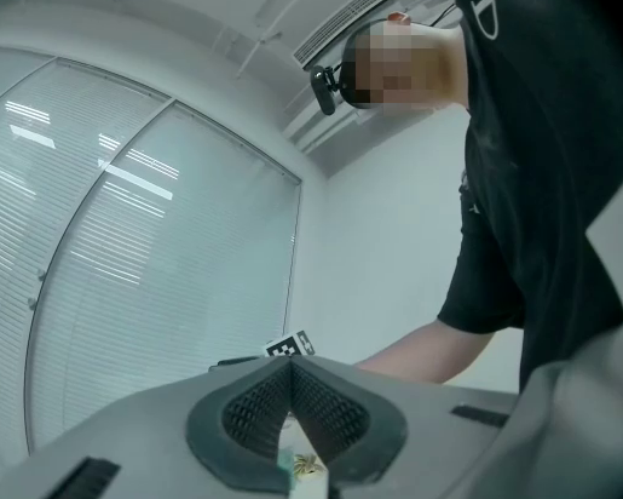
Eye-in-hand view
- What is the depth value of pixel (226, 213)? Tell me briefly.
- Relative to the camera, pixel (226, 213) sits at a depth of 35.3 in.
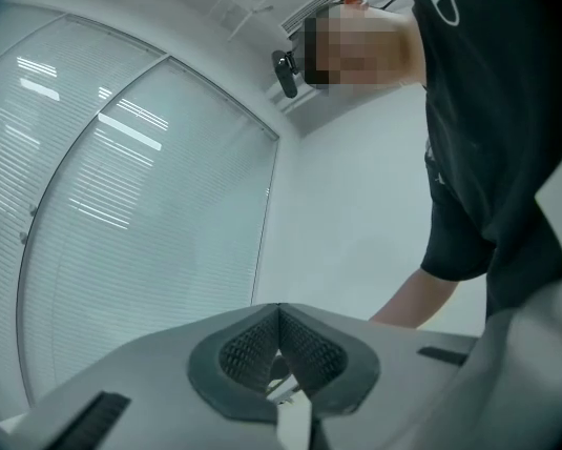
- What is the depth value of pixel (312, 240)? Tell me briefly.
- Relative to the camera, pixel (312, 240) sits at a depth of 41.6 in.
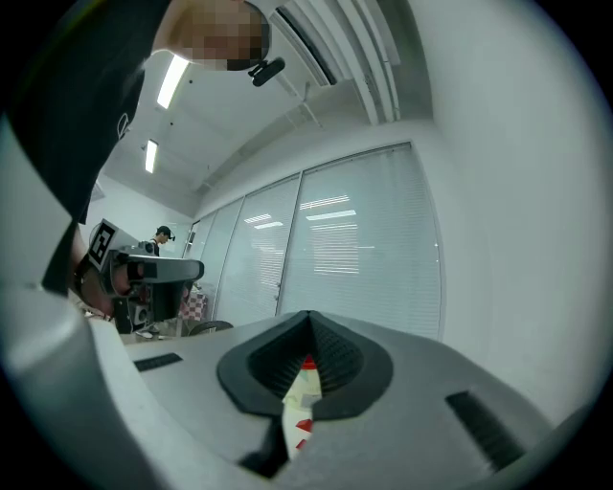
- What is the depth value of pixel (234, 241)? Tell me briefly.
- Relative to the camera, pixel (234, 241) sits at a depth of 73.4 in.
